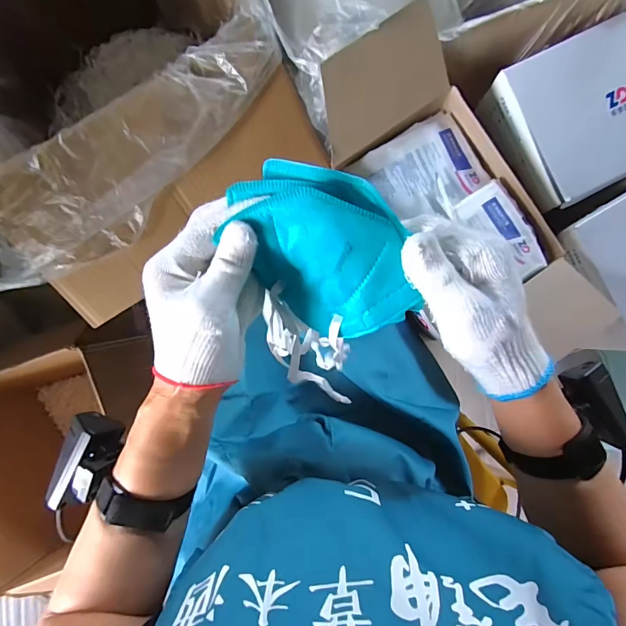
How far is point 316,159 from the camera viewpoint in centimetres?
54.7

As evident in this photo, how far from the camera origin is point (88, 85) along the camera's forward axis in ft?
2.660

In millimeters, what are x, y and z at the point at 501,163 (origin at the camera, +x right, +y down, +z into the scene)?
(255, -198, 517)

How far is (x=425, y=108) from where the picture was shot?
523 millimetres

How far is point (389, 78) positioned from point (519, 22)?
189 millimetres

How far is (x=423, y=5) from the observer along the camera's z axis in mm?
457

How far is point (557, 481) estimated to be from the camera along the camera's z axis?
0.274m

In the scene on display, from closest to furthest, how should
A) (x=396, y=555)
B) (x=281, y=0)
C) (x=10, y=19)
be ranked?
(x=396, y=555)
(x=281, y=0)
(x=10, y=19)

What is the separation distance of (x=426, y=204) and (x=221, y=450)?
40.4 cm

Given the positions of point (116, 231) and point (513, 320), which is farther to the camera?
point (116, 231)

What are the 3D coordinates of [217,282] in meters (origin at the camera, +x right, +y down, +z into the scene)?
(-0.058, -0.017, 0.244)

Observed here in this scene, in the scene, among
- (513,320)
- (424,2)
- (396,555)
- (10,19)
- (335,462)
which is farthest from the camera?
(10,19)

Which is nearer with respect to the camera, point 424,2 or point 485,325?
point 485,325

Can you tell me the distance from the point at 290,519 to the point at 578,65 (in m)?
0.652

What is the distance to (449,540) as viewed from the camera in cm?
23.1

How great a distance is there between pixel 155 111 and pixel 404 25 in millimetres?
302

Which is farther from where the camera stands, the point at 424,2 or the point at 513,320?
the point at 424,2

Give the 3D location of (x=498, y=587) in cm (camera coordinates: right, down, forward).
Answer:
(10.8, 16.0, 19.8)

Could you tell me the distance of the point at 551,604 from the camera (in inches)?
6.94

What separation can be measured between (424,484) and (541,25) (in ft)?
1.967

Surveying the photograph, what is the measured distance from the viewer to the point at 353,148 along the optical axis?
50.4 centimetres

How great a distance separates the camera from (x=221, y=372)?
0.255 meters

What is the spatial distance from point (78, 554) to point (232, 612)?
160 millimetres
